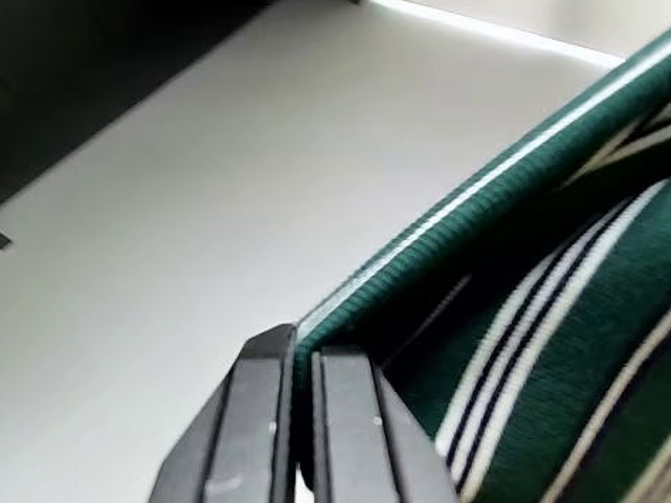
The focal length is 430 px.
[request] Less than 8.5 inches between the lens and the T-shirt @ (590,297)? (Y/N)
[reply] Y
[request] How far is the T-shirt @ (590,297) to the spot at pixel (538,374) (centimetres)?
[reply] around 1.9 centimetres
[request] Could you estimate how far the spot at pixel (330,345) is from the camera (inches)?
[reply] around 3.1 inches
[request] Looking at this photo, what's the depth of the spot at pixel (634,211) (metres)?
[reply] around 0.094 metres
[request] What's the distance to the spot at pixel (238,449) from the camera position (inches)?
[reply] around 2.3 inches
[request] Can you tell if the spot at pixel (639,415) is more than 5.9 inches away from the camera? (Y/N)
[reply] N
